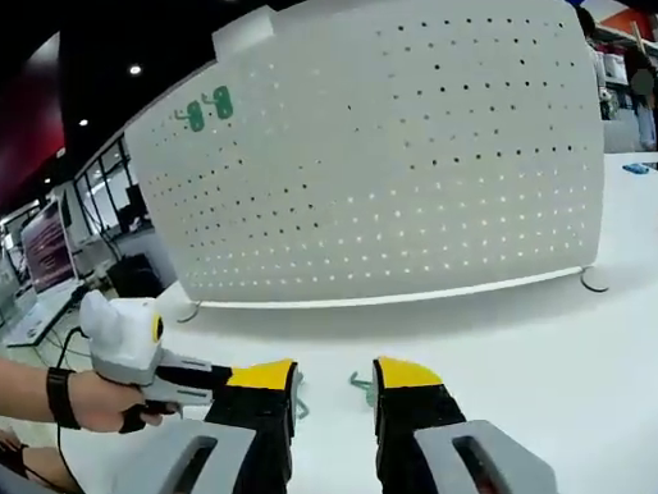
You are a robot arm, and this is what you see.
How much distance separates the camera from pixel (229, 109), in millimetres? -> Depth: 297 millimetres.
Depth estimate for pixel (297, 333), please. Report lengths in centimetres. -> Around 35.7 centimetres.
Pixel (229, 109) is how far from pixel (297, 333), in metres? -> Somewhere around 0.311 metres.
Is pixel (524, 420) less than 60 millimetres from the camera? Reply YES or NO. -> NO
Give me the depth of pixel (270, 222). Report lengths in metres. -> I'd say 0.357 metres.
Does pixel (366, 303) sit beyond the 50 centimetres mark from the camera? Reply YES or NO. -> NO
